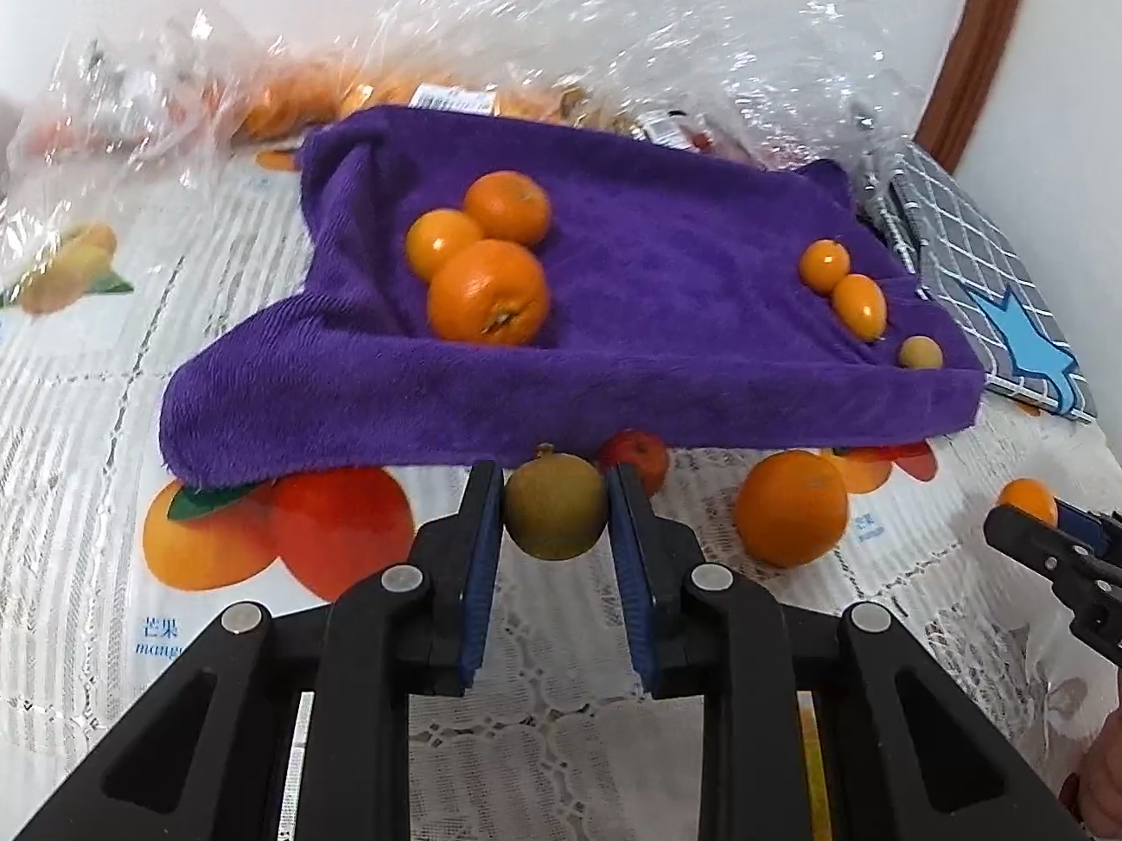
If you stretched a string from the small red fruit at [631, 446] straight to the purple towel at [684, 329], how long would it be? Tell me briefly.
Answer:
The distance is about 9.4 centimetres.
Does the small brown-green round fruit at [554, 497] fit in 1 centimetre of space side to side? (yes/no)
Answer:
No.
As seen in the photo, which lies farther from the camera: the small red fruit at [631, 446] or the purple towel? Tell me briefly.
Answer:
The more distant is the purple towel.
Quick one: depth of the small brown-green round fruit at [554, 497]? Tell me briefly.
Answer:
I'd estimate 10.7 centimetres.
